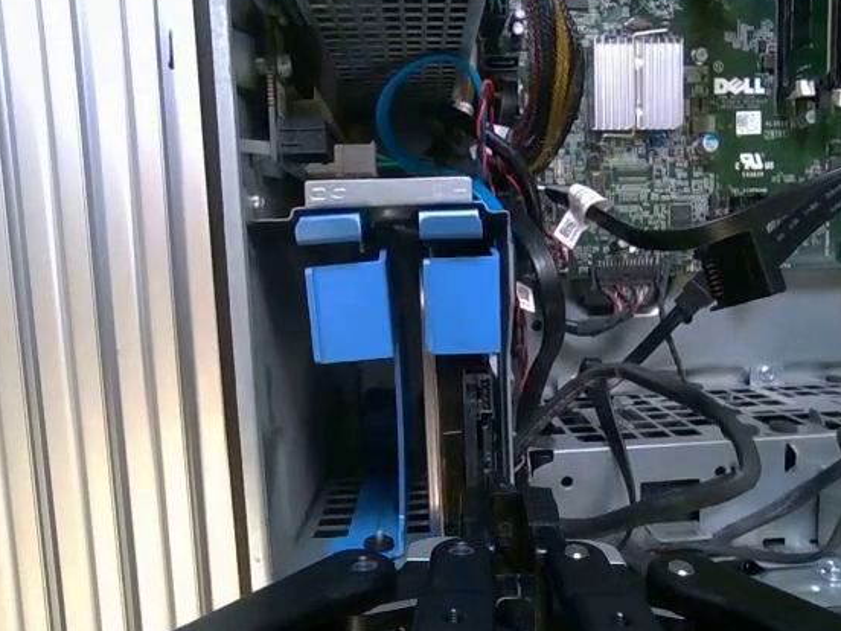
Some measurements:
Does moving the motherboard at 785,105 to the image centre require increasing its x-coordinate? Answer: no
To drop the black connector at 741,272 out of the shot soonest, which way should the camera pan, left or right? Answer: left
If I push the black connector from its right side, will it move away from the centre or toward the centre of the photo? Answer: toward the centre
